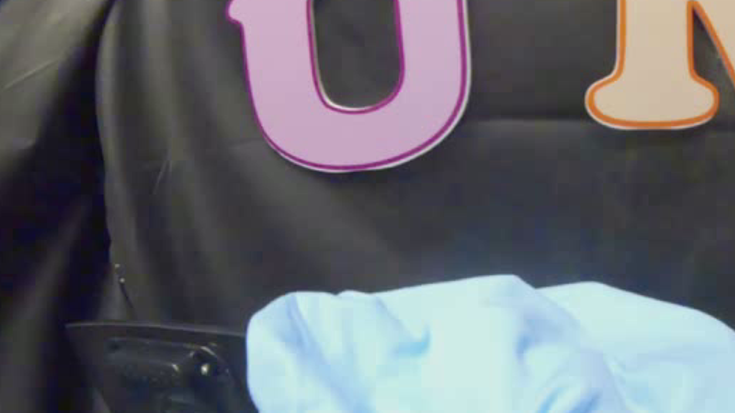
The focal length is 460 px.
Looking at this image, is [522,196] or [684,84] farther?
[522,196]

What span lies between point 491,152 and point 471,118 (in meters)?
0.042

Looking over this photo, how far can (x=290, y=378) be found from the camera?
18.1cm

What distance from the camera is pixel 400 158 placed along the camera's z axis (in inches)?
18.51

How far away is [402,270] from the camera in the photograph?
0.518 metres

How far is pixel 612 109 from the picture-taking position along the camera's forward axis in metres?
0.351

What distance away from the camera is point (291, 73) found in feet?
1.634

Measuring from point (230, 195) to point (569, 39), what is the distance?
430 mm

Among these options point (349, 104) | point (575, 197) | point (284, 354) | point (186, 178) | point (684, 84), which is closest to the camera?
point (284, 354)

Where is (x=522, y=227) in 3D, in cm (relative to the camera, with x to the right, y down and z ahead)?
(15.0, 2.2, 43.5)

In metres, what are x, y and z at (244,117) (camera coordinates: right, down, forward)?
(-0.157, -0.128, 0.547)

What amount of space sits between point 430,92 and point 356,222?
0.592ft

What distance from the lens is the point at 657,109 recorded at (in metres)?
0.331

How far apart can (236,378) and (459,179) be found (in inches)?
11.47

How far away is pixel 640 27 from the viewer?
31.3 cm

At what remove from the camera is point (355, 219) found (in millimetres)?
523

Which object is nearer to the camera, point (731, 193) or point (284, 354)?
point (284, 354)
